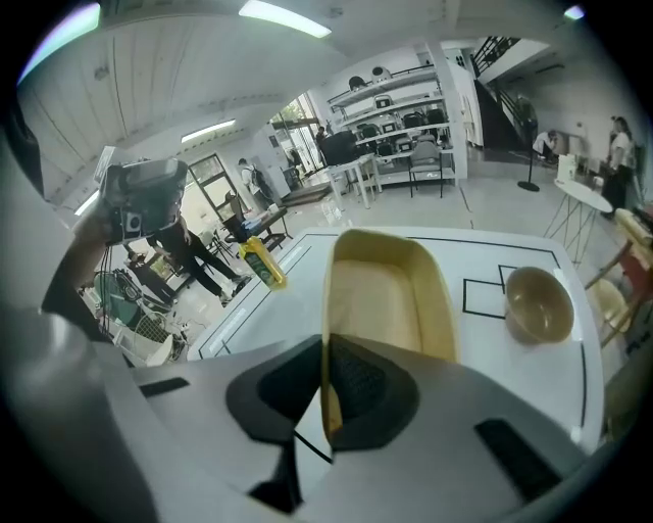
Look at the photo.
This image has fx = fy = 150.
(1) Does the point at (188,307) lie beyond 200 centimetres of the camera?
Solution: Yes
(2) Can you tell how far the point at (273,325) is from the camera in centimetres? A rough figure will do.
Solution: Approximately 30 centimetres
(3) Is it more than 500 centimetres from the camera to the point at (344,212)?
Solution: No
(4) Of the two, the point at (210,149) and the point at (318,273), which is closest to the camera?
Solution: The point at (318,273)
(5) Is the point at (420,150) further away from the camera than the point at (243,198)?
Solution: No
